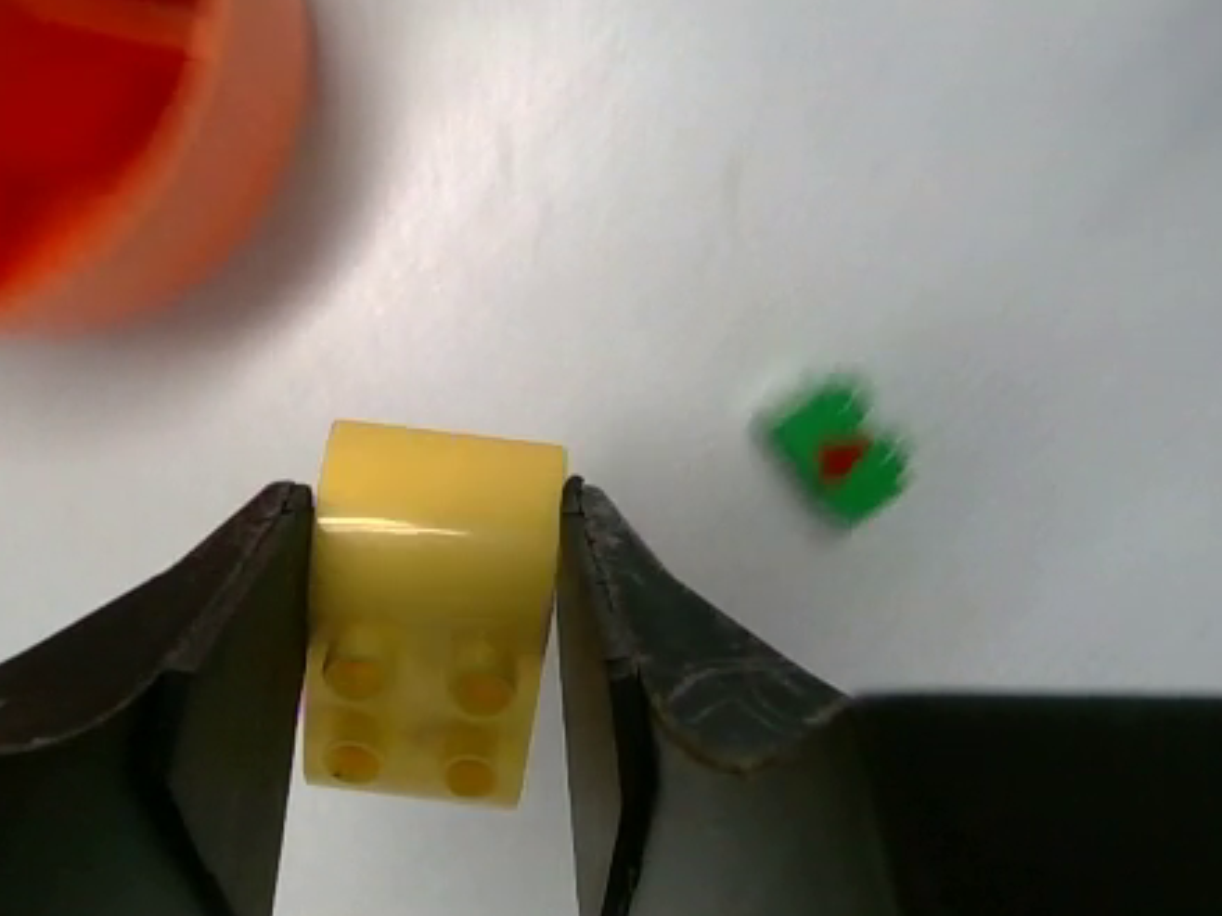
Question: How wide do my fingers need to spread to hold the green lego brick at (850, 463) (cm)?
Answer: 2.4 cm

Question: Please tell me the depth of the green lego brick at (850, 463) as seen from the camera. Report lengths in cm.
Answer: 26.1 cm

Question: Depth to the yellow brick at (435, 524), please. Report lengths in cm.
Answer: 13.6 cm

